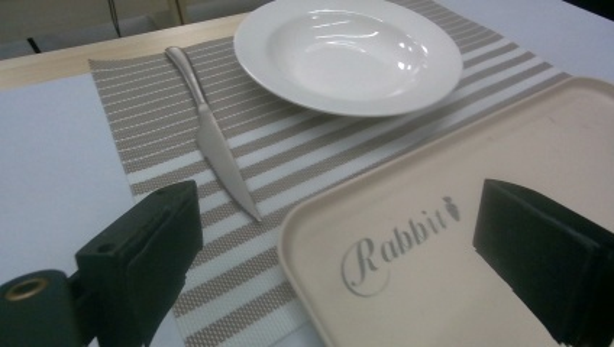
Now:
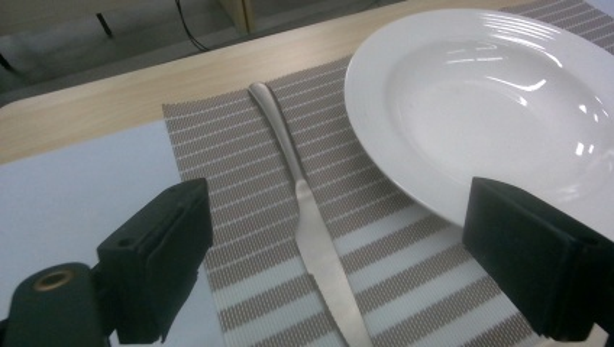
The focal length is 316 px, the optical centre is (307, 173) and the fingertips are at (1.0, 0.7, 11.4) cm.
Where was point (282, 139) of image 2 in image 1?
[190, 80]
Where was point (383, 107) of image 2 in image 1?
[266, 57]
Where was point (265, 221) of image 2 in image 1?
[174, 131]
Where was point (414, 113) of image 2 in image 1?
[292, 60]
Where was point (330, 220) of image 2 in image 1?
[225, 128]
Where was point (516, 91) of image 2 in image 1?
[359, 41]
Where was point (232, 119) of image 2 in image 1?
[151, 71]
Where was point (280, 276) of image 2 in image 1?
[183, 162]
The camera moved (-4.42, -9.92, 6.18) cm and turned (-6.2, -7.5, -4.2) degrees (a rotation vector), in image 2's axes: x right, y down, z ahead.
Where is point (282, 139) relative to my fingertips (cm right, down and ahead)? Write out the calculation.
In image 1: (190, 80)
Lens distortion: small
With the camera's turn undone = (190, 80) rotated by (6.2, 7.5, 4.2) degrees = (240, 39)
Disparity in y = 39 − 139 = -100 px
Pixels from centre = 39 − 173 = -134 px
Depth = (focal length × move down − pixels from centre × move ahead) ÷ disparity = (316 × (-9.92) − (-134) × 6.18) ÷ (-100) = (-3134.72 − (-828.12)) ÷ (-100) = -2306.6 ÷ (-100) = 23.1 cm
Right of the camera = (x − centre x) × depth ÷ focal length = (282 − 307) × 23.1 ÷ 316 = -1.8 cm
Down from the camera = (y − centre y) × depth ÷ focal length = (139 − 173) × 23.1 ÷ 316 = -2.5 cm
From the fingertips = (right, down, depth) − fingertips = (-1.8, -2.5, 23.1) − (1.0, 0.7, 11.4) = (-2.8, -3.2, 11.7) cm
Would the fingertips close on that exact spot? no
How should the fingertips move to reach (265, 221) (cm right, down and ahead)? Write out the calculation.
In image 1: (174, 131)
Lens distortion: small
With the camera's turn undone = (174, 131) rotated by (6.2, 7.5, 4.2) degrees = (223, 90)
Disparity in y = 90 − 221 = -131 px
Pixels from centre = 90 − 173 = -83 px
Depth = (focal length × move down − pixels from centre × move ahead) ÷ disparity = (316 × (-9.92) − (-83) × 6.18) ÷ (-131) = (-3134.72 − (-512.94)) ÷ (-131) = -2621.78 ÷ (-131) = 20.0 cm
Right of the camera = (x − centre x) × depth ÷ focal length = (265 − 307) × 20.0 ÷ 316 = -2.7 cm
Down from the camera = (y − centre y) × depth ÷ focal length = (221 − 173) × 20.0 ÷ 316 = 3.0 cm
From the fingertips = (right, down, depth) − fingertips = (-2.7, 3.0, 20.0) − (1.0, 0.7, 11.4) = (-3.7, 2.3, 8.6) cm
Would the fingertips close on that exact spot? no
